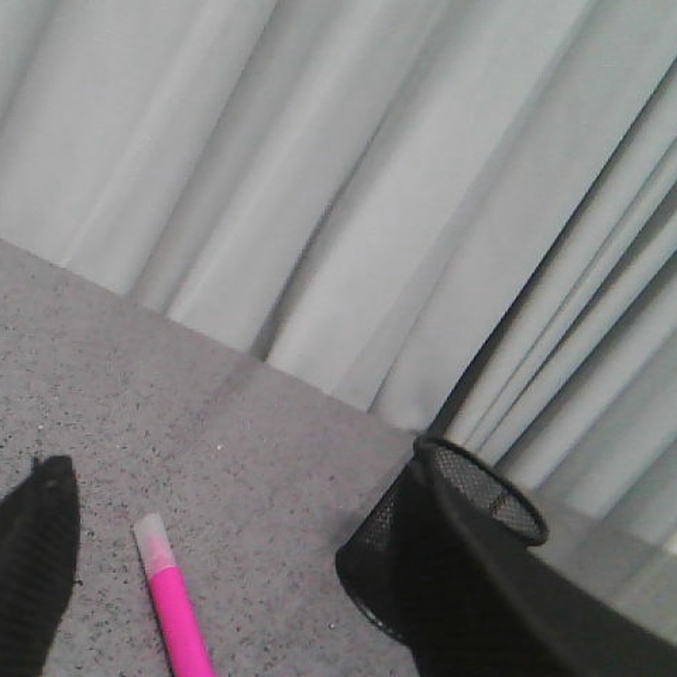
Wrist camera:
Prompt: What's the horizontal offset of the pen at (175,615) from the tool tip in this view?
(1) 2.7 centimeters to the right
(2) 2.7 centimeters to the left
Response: 2

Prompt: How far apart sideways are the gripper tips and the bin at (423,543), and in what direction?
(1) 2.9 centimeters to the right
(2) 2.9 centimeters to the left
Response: 1

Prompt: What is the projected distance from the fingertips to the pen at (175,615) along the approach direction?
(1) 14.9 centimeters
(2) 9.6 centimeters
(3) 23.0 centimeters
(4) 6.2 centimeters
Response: 1

